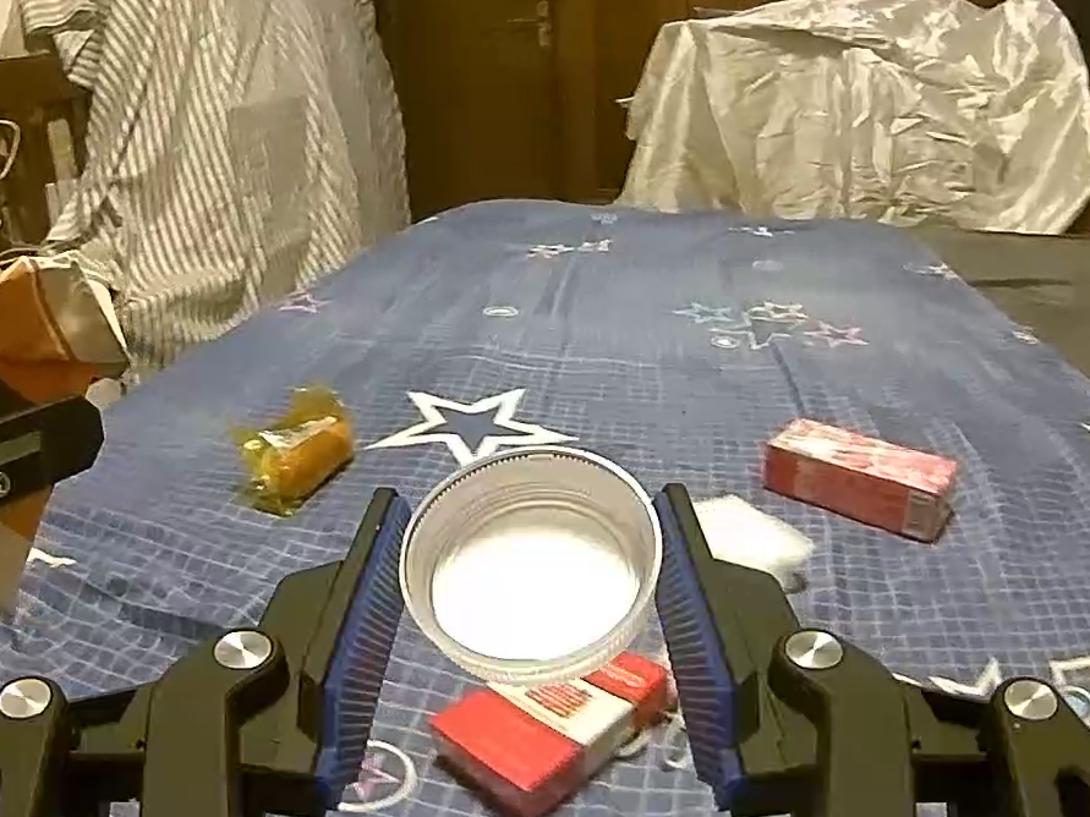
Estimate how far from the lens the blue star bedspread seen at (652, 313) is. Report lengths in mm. 811 millimetres
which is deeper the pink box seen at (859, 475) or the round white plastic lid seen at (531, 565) the pink box
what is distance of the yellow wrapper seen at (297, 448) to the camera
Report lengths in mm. 474 millimetres
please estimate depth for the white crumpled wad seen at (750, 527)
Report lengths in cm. 38.9 centimetres
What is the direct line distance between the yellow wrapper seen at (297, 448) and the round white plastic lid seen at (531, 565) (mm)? 392 millimetres
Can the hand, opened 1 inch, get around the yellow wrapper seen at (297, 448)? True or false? false
